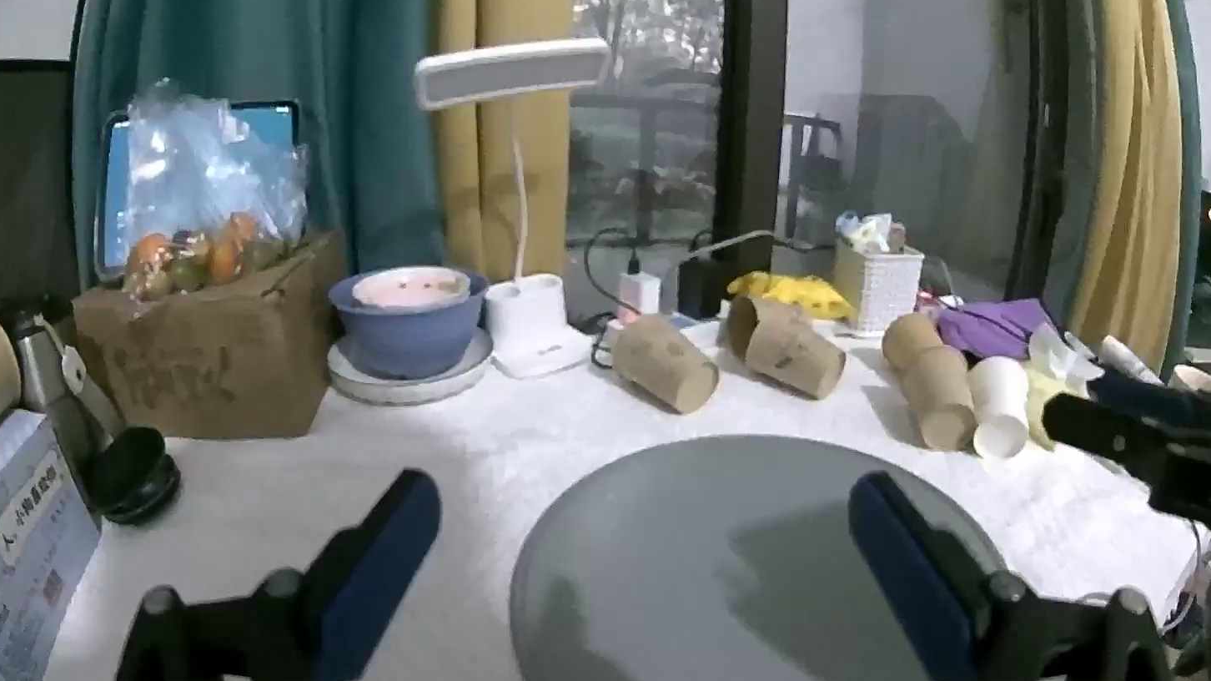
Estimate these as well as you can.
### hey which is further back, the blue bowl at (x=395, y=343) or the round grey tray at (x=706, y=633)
The blue bowl sits farther back.

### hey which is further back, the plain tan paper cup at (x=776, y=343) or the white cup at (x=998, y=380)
The plain tan paper cup sits farther back.

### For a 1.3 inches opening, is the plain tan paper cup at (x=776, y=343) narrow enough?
No.

